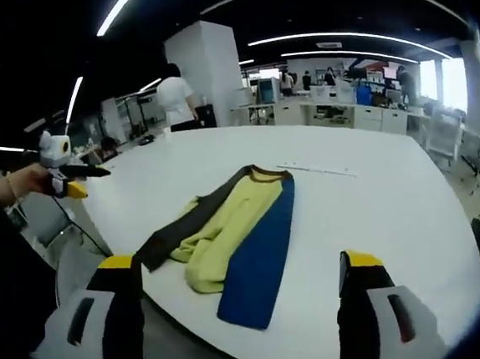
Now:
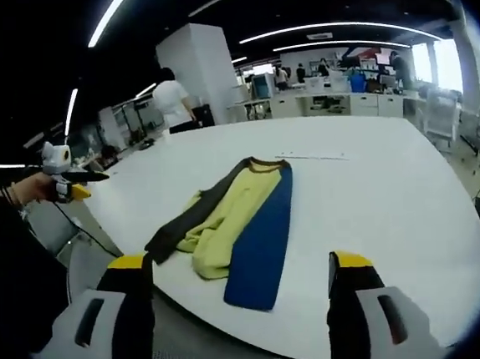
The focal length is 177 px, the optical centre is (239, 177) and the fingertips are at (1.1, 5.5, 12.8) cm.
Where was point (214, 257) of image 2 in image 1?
[209, 270]
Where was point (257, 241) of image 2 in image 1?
[254, 256]
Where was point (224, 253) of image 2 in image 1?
[219, 267]
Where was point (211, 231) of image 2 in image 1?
[208, 242]
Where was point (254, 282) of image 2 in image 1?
[250, 299]
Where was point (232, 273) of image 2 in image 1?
[227, 288]
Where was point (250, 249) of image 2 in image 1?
[247, 263]
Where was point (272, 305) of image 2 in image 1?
[267, 324]
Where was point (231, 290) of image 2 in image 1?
[225, 306]
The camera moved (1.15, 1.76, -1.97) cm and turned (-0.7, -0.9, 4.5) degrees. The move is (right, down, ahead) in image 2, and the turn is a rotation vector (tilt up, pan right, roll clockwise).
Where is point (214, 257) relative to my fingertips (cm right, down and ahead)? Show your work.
Match in image 1: (209, 270)
Lens distortion: too large to triangulate
Depth ≈ 30.6 cm
Right of the camera ≈ -4.8 cm
Down from the camera ≈ 15.1 cm
From the fingertips = (right, down, depth) - fingertips = (-4.8, 15.1, 30.6) - (1.1, 5.5, 12.8) = (-5.9, 9.6, 17.8) cm
Between the fingers? no
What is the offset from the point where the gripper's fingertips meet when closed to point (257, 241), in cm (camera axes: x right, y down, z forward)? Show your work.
Match in image 1: (254, 256)
Lens distortion: too large to triangulate
Depth ≈ 32.8 cm
Right of the camera ≈ 3.3 cm
Down from the camera ≈ 12.6 cm
From the fingertips = (right, down, depth) - fingertips = (3.3, 12.6, 32.8) - (1.1, 5.5, 12.8) = (2.2, 7.1, 20.0) cm
Between the fingers? no
